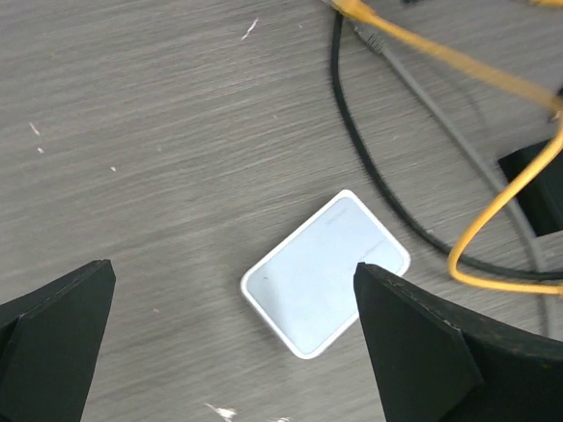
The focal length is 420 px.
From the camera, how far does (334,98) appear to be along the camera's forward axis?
33.9cm

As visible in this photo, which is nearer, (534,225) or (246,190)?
(246,190)

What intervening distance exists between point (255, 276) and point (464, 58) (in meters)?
0.260

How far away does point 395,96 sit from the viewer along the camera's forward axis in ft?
1.142

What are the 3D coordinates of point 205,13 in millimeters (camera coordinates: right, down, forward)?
(-63, -162, 338)

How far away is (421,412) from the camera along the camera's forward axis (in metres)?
0.100

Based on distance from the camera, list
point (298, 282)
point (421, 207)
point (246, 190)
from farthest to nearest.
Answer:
point (421, 207)
point (246, 190)
point (298, 282)

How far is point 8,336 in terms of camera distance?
7.8cm

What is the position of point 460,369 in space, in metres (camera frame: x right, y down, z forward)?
(0.034, 0.031, 0.083)

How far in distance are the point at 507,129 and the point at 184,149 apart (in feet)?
0.854

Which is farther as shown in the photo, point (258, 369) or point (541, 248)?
point (541, 248)

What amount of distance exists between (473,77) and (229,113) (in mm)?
207

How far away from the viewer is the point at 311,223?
0.289 meters

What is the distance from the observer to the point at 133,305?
0.276 m

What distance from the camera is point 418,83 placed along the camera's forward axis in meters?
0.354

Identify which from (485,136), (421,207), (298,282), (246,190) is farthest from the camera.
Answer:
(485,136)

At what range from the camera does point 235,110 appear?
32.2 cm

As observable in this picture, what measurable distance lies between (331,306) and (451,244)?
11.3 centimetres

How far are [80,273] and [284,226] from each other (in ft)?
0.637

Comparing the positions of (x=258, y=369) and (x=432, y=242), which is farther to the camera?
(x=432, y=242)

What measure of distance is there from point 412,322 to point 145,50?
0.301 metres

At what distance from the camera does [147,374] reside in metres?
0.268

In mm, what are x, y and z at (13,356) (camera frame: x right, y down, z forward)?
(-55, 30, 79)
